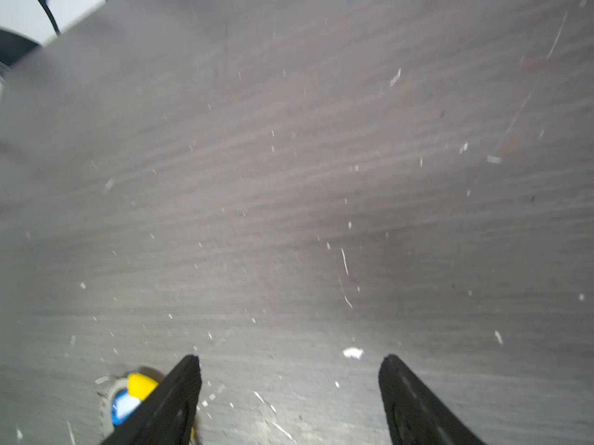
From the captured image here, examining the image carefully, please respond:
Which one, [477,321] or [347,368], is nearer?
[477,321]

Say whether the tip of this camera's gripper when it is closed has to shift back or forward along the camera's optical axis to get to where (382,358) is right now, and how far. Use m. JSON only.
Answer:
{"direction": "forward", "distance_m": 0.066}

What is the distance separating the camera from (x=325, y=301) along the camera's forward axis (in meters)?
0.180

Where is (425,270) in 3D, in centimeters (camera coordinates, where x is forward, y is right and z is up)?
(16.0, 8.1, -2.9)

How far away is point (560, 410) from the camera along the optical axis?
4.96 inches

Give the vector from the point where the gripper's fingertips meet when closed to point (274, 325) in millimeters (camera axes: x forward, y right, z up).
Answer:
(97, -14, -23)

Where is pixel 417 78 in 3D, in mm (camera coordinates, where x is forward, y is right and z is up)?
(187, 88, 99)

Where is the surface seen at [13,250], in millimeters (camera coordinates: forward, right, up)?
(378, -444, -41)

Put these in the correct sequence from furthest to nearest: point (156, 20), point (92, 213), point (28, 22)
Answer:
point (28, 22)
point (156, 20)
point (92, 213)

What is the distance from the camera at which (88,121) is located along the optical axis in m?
0.364

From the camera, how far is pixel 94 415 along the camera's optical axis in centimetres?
24.4

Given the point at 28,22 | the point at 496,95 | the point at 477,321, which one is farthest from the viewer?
the point at 28,22

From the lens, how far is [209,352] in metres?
0.208

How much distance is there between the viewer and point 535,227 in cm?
14.4

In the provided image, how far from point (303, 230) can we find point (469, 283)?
0.112m

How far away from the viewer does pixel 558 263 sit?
137 millimetres

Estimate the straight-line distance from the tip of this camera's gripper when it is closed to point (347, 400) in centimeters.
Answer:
9.6

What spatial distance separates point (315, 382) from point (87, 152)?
406 millimetres

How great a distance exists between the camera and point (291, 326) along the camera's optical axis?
7.32 inches

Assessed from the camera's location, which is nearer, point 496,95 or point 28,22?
point 496,95

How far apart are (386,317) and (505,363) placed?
0.203 ft

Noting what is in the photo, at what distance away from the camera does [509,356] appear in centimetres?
13.7

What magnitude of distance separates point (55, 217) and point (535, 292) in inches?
20.45

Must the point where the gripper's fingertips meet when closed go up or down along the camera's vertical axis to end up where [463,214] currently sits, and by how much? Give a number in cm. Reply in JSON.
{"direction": "up", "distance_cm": 5.6}

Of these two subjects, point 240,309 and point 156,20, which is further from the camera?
point 156,20

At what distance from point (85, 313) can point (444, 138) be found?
0.390 metres

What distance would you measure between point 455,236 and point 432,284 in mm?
32
